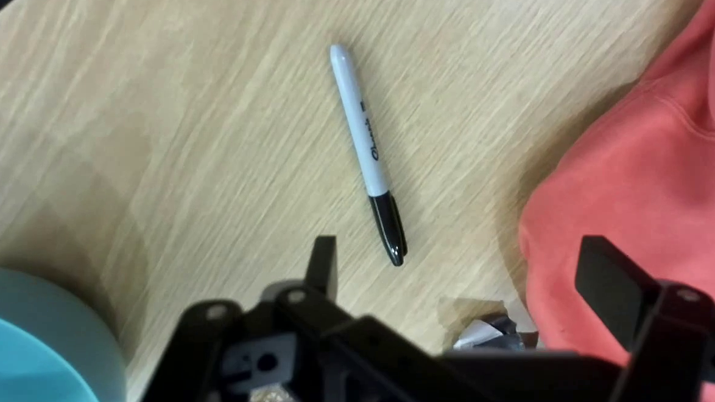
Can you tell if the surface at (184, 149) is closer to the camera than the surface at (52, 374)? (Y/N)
Y
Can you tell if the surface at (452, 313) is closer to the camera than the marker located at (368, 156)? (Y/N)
N
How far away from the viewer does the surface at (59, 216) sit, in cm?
Maybe 26.6 cm.
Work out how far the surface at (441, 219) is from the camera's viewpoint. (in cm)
27.1 cm or so.
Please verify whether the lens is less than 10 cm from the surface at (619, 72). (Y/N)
N
